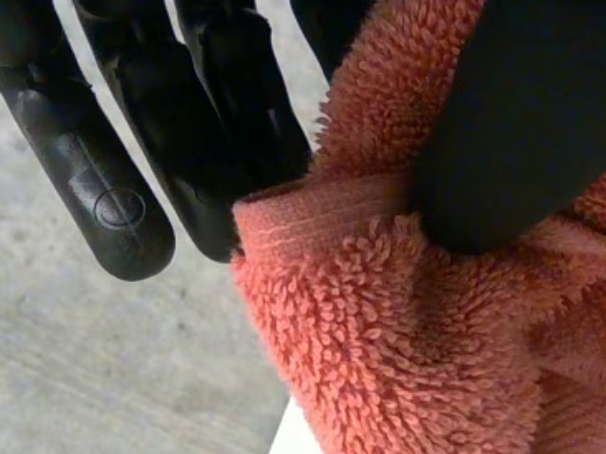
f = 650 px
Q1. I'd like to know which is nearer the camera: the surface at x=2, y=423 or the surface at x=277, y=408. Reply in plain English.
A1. When the surface at x=2, y=423 and the surface at x=277, y=408 are compared by distance to the camera, the closer is the surface at x=2, y=423.

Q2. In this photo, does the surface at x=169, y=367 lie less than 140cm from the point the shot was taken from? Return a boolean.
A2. True

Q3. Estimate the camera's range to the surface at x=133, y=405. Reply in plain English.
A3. Judging by eye, the surface at x=133, y=405 is 69.7cm from the camera.

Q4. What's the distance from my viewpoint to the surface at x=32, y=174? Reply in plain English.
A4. The camera sees the surface at x=32, y=174 at a depth of 73.1cm.

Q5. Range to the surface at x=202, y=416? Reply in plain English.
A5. The distance between the camera and the surface at x=202, y=416 comes out to 72.1cm.

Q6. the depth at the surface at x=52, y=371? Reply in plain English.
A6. From the viewpoint of this photo, the surface at x=52, y=371 is 67.6cm away.

